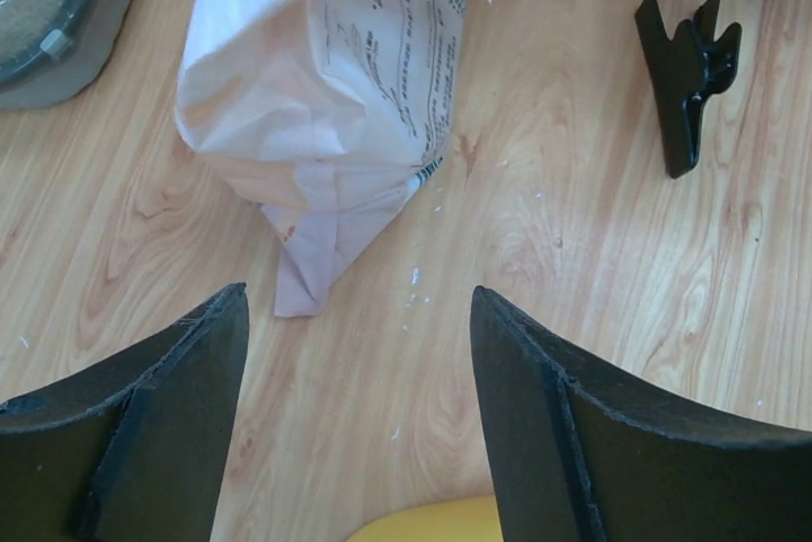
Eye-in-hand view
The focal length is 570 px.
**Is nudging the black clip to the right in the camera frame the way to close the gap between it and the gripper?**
No

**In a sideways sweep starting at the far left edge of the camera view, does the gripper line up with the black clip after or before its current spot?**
After

